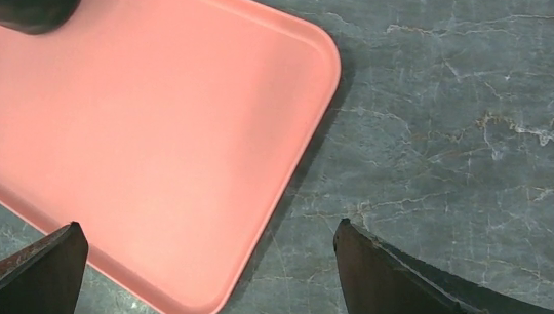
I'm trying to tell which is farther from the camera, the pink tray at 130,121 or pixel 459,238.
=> pink tray at 130,121
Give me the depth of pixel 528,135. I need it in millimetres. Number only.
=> 280
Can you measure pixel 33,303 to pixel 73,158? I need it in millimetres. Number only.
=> 262
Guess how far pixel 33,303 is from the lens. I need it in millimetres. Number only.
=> 97
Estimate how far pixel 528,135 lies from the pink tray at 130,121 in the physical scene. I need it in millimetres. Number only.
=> 261
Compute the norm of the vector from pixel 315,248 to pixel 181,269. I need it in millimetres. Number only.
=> 97
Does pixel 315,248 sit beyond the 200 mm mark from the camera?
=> yep
